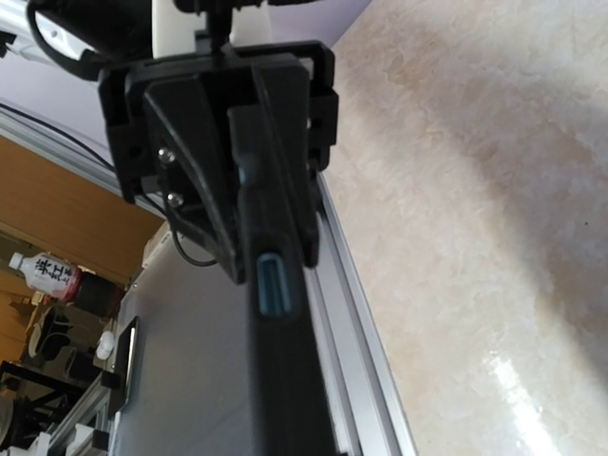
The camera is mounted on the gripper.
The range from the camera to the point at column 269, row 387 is 3 in.
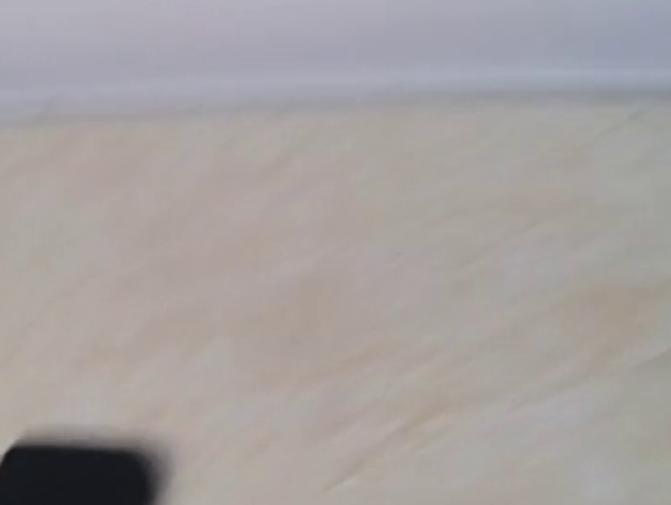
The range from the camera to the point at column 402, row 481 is 15 in.
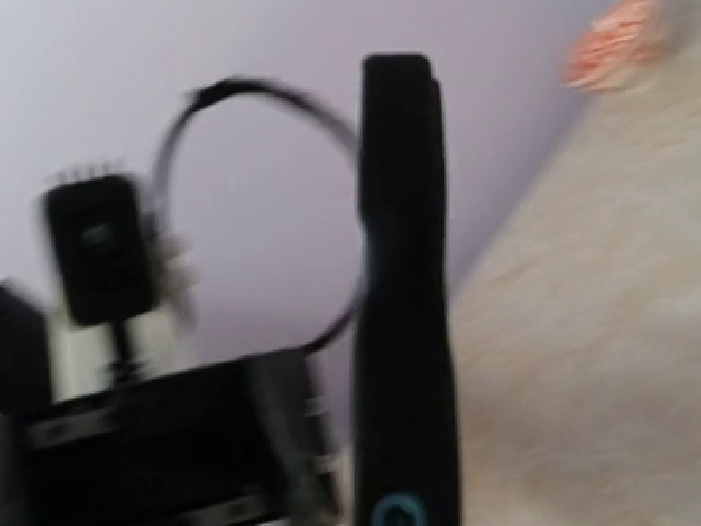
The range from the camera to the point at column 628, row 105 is 29 in.
